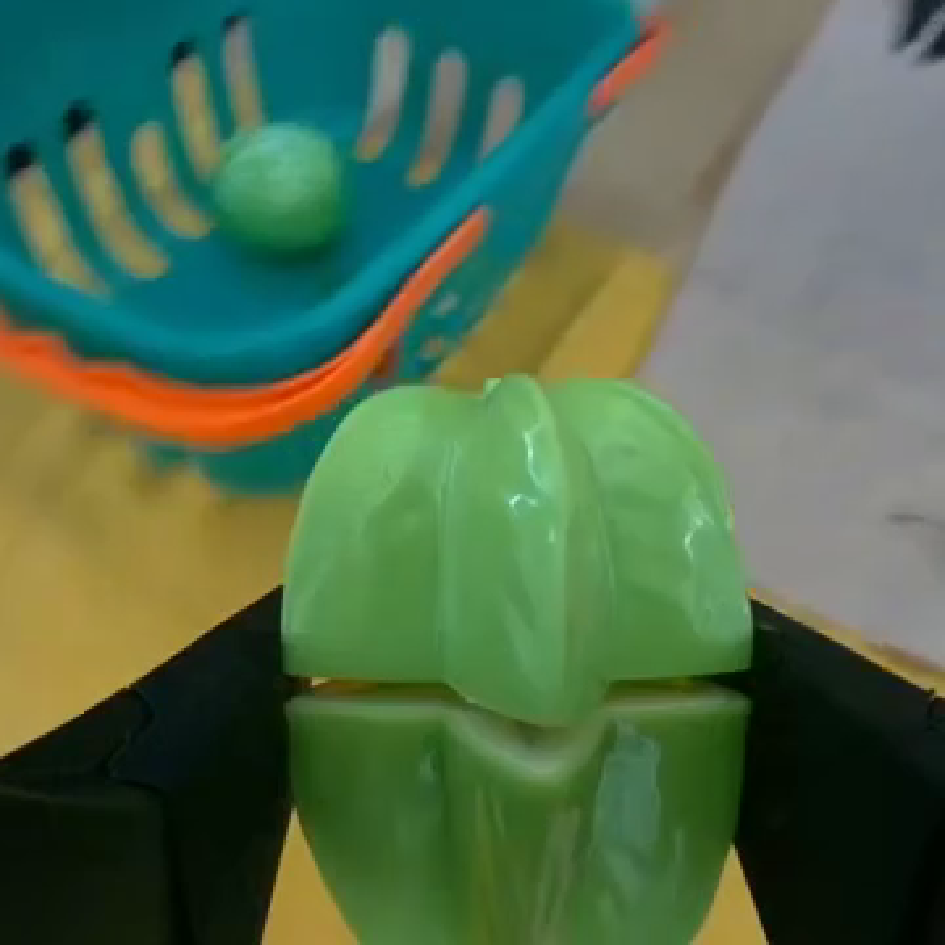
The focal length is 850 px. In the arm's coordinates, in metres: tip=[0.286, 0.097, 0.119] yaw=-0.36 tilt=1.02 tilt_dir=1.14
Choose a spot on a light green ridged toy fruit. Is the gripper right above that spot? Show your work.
Light green ridged toy fruit: pixel (515, 591)
Where the gripper would land: (506, 628)
Gap right in the image ≈ -0.004 m
Gap up in the image ≈ -0.010 m (as if seen from straight overhead; perspective puts the point's pixel above the landing spot)
Image right, in the arm's axes = (cos(yaw), sin(yaw)) = (cos(-0.36), sin(-0.36)) = (0.936, -0.352)
Image up, in the arm's axes = (-sin(yaw), cos(yaw)) = (0.352, 0.936)
Move = gap right · image right + gap up · image up = -0.004 · (0.936, -0.352) + (-0.010) · (0.352, 0.936) = (-0.007, -0.008) m
Goal = tip + move = (0.286, 0.097) + (-0.007, -0.008) = (0.279, 0.089) m
Length of the move = √((-0.007)² + (-0.008)²) = 0.011 m
Lined up (within 0.02 m)? 0.011 < 0.02, so yes
